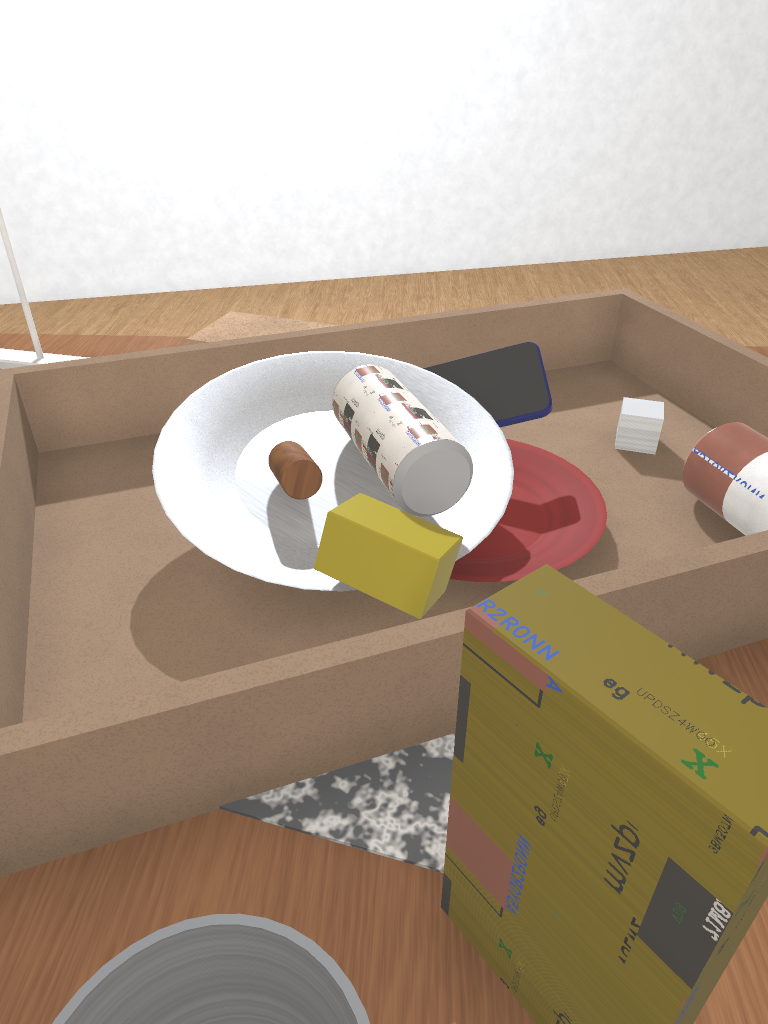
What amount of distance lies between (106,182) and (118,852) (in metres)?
3.550

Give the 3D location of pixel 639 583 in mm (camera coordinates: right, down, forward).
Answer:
(128, 36, 360)

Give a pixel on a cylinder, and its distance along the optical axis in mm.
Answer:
(295,470), 460 mm

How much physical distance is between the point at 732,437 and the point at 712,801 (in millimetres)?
410

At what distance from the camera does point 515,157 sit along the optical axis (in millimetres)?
3626

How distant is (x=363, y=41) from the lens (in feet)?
10.470

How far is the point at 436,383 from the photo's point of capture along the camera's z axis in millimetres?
568

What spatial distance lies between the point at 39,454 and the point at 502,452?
39.0 centimetres

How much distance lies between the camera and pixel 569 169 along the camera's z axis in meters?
3.724

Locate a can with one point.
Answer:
(402, 441)

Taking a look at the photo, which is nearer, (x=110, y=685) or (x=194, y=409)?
(x=110, y=685)

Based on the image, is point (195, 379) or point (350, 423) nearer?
point (350, 423)

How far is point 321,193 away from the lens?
3500mm

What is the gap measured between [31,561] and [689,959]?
1.473 feet

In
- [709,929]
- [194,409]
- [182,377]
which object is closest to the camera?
[709,929]

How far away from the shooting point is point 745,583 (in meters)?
0.393

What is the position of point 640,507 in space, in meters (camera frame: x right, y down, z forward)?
(0.194, -0.003, 0.543)

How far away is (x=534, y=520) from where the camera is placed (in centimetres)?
52.2

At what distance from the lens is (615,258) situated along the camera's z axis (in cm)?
405.3
